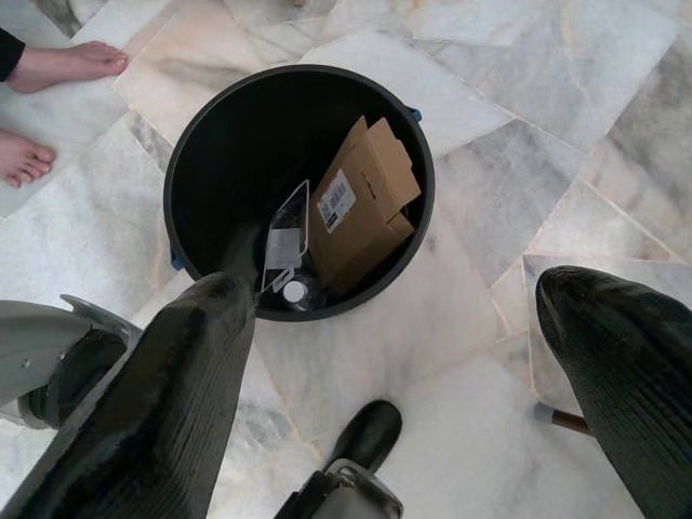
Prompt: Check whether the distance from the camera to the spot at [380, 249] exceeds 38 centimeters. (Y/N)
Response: Y.

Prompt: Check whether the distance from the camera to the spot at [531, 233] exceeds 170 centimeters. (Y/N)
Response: N.

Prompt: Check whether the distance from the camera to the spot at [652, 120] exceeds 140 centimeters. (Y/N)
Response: N.

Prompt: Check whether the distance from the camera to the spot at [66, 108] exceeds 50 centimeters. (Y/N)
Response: Y.

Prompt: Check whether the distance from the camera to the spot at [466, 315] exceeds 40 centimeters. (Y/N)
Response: Y.

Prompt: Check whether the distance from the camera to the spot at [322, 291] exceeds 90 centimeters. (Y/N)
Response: N.

